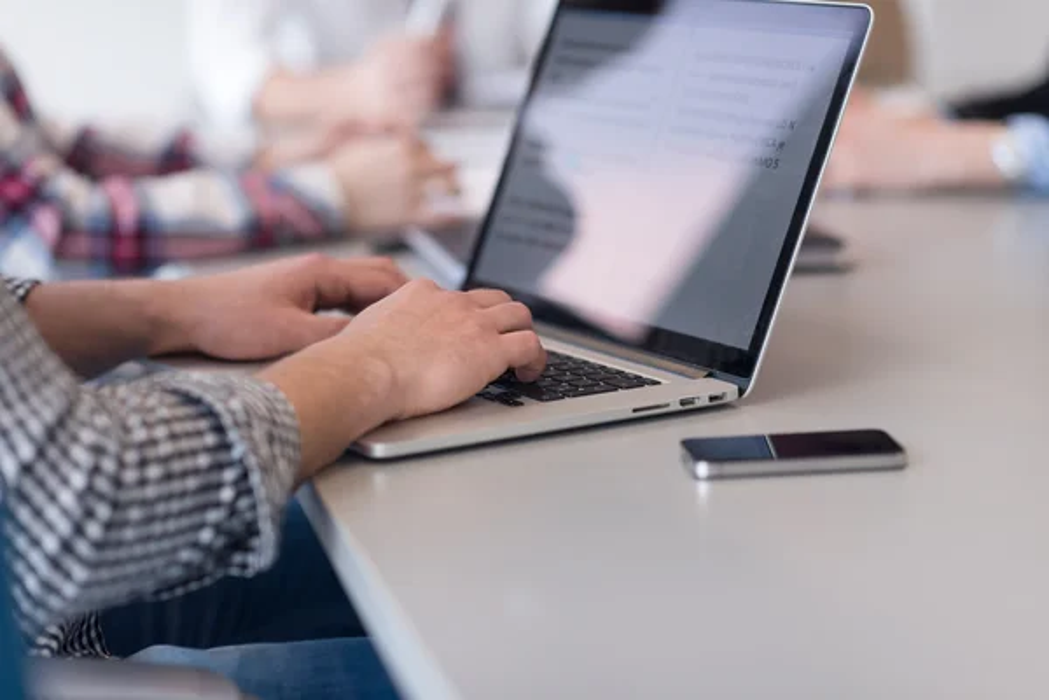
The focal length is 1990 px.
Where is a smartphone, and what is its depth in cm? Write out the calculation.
Pixel: (792, 454)
Endpoints: (684, 457), (904, 452)
Apparent size = √((904 − 684)² + (457 − 452)²) = 220 px
Physical size ≈ 11.0 cm
Distance = focal length × physical size / apparent size = 1990 × 11.0 / 220 = 99.5 cm
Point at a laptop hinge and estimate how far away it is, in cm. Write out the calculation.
Pixel: (623, 352)
Endpoints: (535, 328), (708, 375)
Apparent size = √((708 − 535)² + (375 − 328)²) = 179 px
Physical size ≈ 10.4 cm
Distance = focal length × physical size / apparent size = 1990 × 10.4 / 179 = 115.6 cm
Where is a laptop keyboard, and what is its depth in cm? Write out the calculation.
Pixel: (563, 382)
Endpoints: (478, 394), (659, 382)
Apparent size = √((659 − 478)² + (394 − 382)²) = 181 px
Physical size ≈ 10.0 cm
Distance = focal length × physical size / apparent size = 1990 × 10.0 / 181 = 109.9 cm
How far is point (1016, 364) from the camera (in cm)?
117.1
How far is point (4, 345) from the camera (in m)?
0.871
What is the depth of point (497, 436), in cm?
102.4
